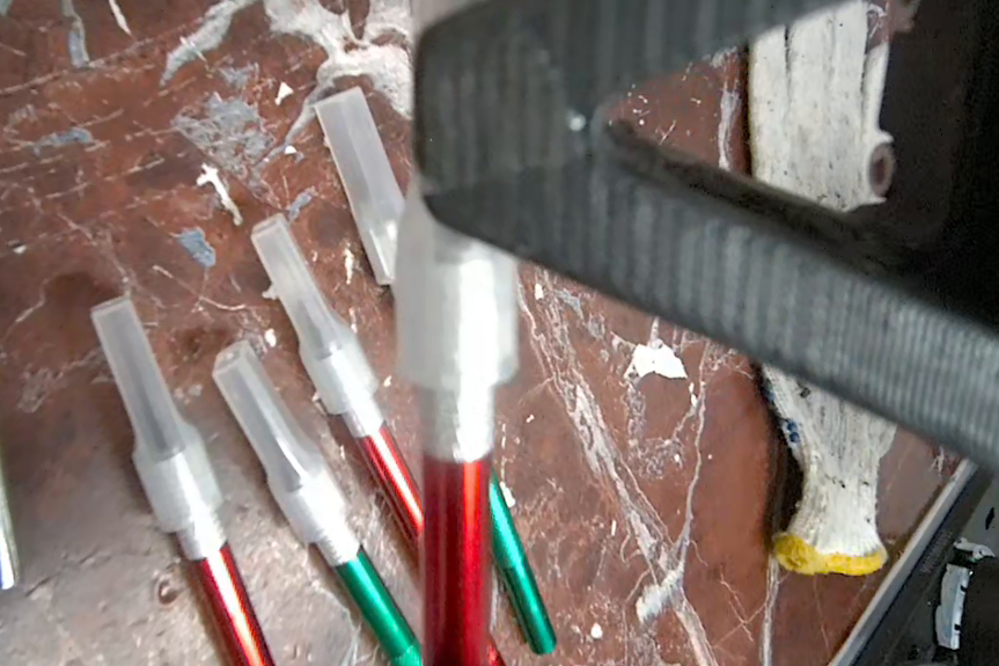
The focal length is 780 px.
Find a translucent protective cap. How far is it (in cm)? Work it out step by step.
Pixel: (300, 478)
Opposite edges: (231, 346), (343, 563)
Span in pixels = √((343 − 231)² + (563 − 346)²) = 244 px
Real span ≈ 4.9 cm
Depth = focal length × real span / span in pixels = 780 × 4.9 / 244 = 15.7 cm
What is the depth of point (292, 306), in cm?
16.1
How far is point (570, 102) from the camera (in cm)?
5.9
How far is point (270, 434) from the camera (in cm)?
15.3
